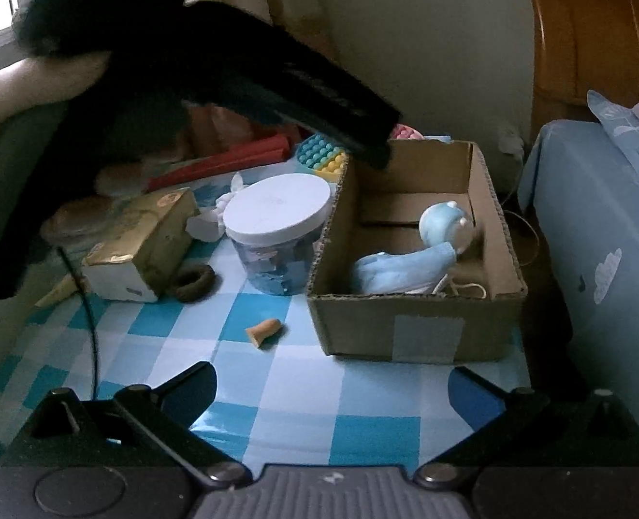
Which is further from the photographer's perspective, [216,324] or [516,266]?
[216,324]

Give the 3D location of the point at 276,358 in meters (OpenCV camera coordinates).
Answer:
(-0.033, 0.075, 0.265)

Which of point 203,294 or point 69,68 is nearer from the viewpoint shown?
point 69,68

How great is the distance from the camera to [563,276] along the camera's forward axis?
733 mm

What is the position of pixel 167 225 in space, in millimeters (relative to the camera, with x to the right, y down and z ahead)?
(-162, -38, 361)

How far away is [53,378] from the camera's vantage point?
0.284 metres

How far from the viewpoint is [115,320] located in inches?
13.24

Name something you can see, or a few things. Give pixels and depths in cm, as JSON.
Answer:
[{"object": "gold carton", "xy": [141, 252], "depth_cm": 32.0}]

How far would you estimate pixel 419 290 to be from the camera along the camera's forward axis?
24.8cm

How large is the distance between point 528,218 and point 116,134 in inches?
46.60

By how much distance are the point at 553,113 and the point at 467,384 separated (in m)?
1.084

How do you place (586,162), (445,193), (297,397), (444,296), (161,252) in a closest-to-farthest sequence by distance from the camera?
(444,296) → (297,397) → (161,252) → (445,193) → (586,162)

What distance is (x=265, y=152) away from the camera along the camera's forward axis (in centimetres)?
54.9

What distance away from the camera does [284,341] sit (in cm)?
27.7

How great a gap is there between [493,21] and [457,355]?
1109 mm

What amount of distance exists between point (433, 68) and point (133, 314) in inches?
43.68

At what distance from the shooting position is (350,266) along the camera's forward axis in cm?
31.9

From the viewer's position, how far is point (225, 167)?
556 millimetres
